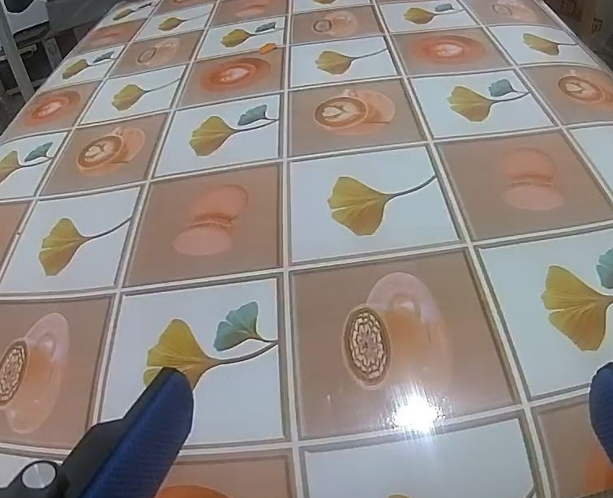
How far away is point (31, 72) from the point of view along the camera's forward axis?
5.575 ft

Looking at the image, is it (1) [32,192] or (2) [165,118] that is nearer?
(1) [32,192]

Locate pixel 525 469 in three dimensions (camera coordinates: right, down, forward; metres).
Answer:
(0.087, 0.093, 0.178)

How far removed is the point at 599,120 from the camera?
32.2cm

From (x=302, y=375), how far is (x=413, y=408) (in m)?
0.053

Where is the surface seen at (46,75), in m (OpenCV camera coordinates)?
(-1.074, -0.673, 1.730)

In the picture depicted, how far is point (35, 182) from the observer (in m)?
0.364

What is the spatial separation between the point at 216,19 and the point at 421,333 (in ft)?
1.634

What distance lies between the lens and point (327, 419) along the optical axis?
208 mm

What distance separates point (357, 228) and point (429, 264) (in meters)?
0.048

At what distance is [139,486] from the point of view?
0.085 m

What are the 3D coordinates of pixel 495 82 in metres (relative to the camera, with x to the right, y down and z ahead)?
(0.154, -0.140, 0.377)

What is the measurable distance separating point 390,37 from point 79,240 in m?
0.341

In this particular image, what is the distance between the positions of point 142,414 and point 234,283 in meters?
0.176

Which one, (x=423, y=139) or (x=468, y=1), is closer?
(x=423, y=139)

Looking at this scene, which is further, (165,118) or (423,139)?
(165,118)

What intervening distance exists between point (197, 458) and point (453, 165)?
0.231 metres

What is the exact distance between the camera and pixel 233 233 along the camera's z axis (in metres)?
0.295

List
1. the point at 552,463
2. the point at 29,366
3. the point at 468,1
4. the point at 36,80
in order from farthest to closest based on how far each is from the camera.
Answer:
the point at 36,80 → the point at 468,1 → the point at 29,366 → the point at 552,463

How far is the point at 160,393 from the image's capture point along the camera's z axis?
0.101 meters

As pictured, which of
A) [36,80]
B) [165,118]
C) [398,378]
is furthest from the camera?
[36,80]

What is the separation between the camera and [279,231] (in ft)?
0.953

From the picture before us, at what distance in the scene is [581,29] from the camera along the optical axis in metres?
0.960
